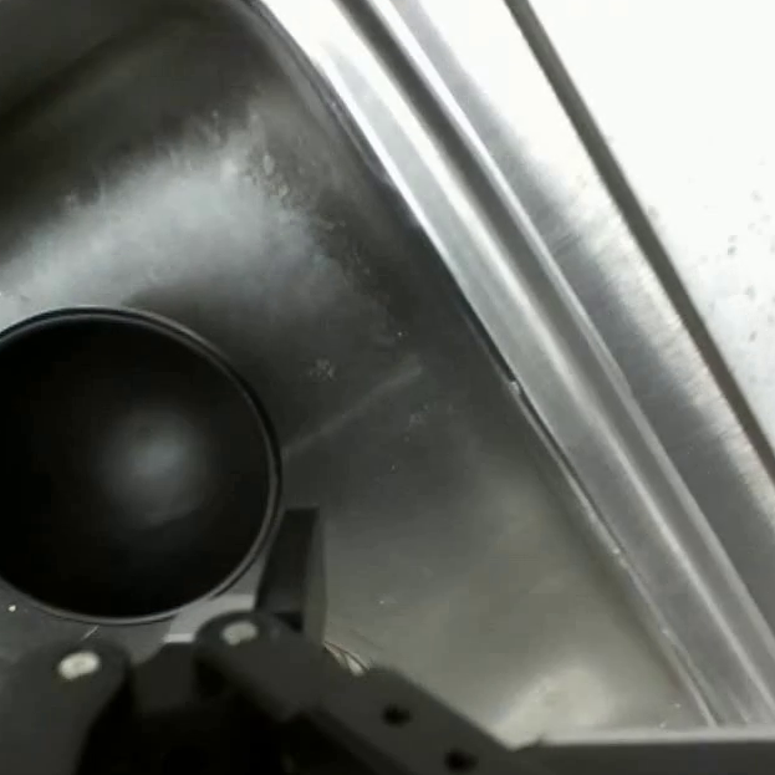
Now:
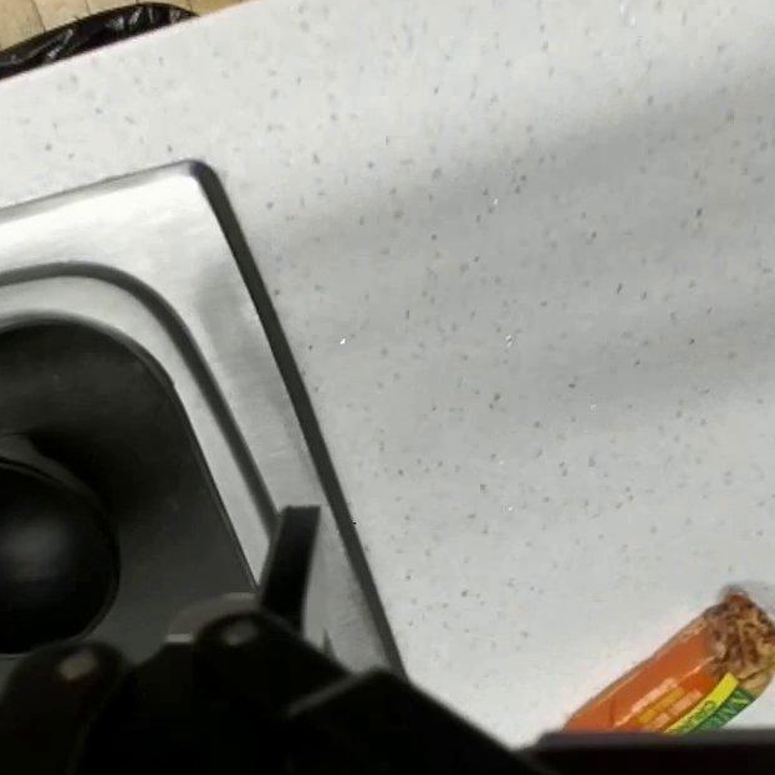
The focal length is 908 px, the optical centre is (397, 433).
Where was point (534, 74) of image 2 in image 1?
out of view
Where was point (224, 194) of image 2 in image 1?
out of view
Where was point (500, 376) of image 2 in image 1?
out of view
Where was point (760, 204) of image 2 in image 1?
out of view
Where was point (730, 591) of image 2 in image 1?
out of view
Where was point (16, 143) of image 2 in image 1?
out of view
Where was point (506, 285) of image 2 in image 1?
out of view
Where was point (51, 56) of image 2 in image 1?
out of view
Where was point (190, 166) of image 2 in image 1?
out of view
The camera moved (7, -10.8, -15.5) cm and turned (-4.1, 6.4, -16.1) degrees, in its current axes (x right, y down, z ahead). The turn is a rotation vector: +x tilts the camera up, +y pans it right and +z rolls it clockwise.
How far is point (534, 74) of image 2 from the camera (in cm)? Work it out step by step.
Match in image 1: out of view, so can't triangulate
Depth by eye ≈ 32.4 cm
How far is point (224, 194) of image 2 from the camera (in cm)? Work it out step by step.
Match in image 1: out of view, so can't triangulate
Depth by eye ≈ 33.4 cm
